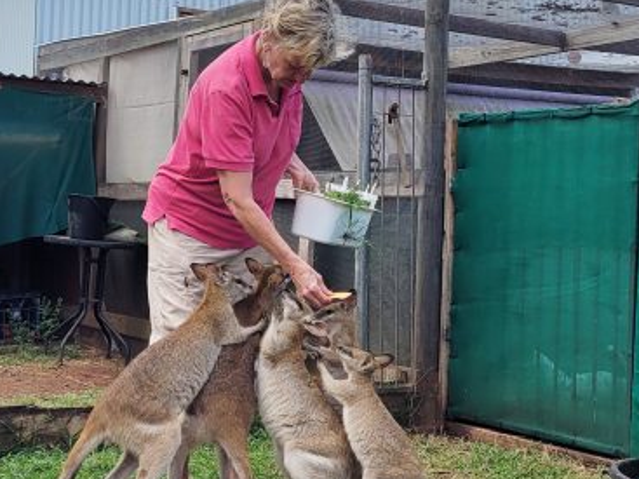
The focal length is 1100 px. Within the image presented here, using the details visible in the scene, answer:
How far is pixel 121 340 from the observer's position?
28.2 feet

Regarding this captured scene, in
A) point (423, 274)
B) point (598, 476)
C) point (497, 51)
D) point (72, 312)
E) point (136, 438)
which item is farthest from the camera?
point (72, 312)

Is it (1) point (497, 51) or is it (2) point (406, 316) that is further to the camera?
(1) point (497, 51)

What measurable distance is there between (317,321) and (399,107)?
2530mm

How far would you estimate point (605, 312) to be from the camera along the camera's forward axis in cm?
593

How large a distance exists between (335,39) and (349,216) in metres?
0.77

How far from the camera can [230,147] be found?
4192mm

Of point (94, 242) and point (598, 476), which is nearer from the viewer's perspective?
point (598, 476)

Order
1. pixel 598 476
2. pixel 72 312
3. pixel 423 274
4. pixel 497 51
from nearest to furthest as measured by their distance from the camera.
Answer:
pixel 598 476, pixel 423 274, pixel 497 51, pixel 72 312

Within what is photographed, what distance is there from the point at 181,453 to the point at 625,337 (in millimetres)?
2578

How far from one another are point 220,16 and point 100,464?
3.52 m

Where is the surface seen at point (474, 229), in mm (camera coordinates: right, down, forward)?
(945, -64, 6691)

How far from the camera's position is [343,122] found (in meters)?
7.59

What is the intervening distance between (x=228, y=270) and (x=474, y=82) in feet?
16.8

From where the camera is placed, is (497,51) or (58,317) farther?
(58,317)

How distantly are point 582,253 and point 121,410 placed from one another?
2.95 m

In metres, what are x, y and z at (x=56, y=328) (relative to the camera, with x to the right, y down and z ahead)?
(-2.38, 0.80, 9.99)

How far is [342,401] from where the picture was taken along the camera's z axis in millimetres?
4548

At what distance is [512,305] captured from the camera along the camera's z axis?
6479mm

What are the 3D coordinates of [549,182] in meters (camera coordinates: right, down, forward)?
(1.31, -0.33, 6.26)

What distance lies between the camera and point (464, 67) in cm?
889

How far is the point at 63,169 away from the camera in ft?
32.4

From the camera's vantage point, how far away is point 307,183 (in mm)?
4909
